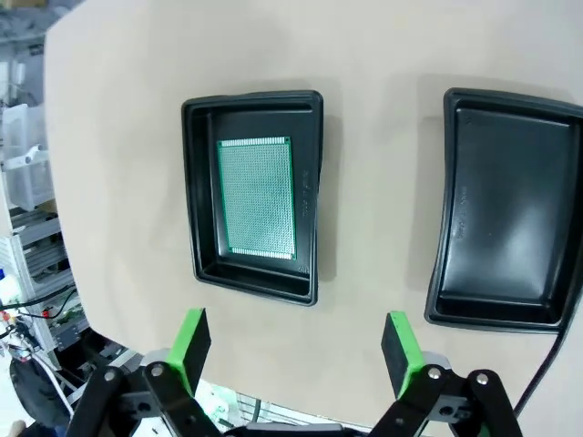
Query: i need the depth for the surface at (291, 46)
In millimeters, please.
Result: 262 mm
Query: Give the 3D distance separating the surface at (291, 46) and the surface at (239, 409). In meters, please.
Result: 0.689 m
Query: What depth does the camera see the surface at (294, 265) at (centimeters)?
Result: 32.5 cm
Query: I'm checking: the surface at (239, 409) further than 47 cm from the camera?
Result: yep
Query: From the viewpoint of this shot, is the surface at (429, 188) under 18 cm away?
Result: nope
